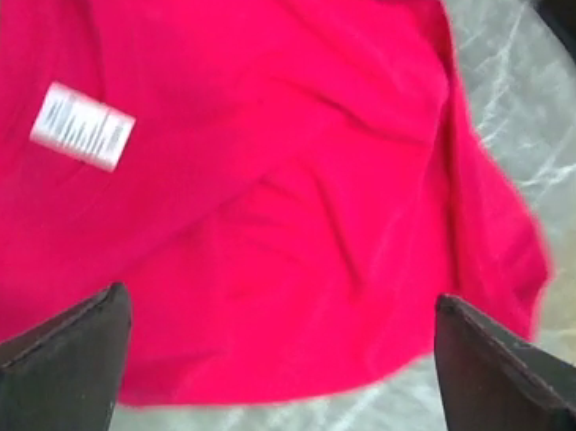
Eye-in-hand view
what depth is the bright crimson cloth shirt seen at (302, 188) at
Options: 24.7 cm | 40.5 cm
40.5 cm
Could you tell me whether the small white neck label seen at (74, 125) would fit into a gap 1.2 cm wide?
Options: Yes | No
No
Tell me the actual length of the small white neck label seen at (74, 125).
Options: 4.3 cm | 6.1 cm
4.3 cm
